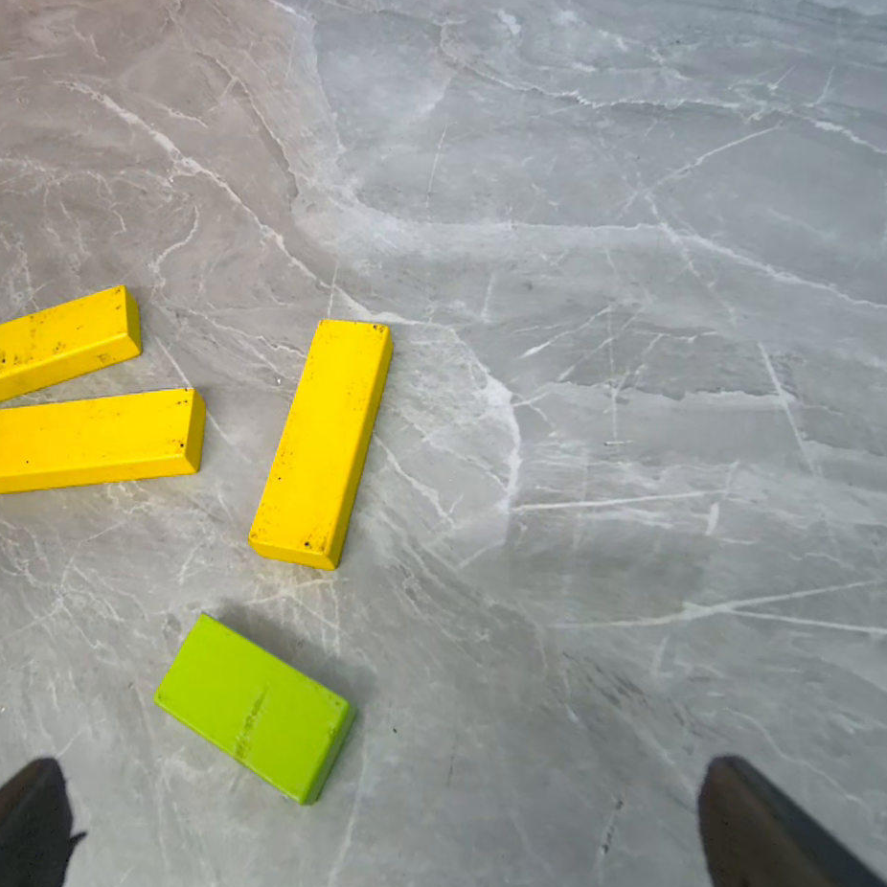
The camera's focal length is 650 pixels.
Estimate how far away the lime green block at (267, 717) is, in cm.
20.5
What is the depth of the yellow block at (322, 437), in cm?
24.5
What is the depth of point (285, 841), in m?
0.189
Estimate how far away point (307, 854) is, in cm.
18.7
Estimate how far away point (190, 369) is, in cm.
28.1
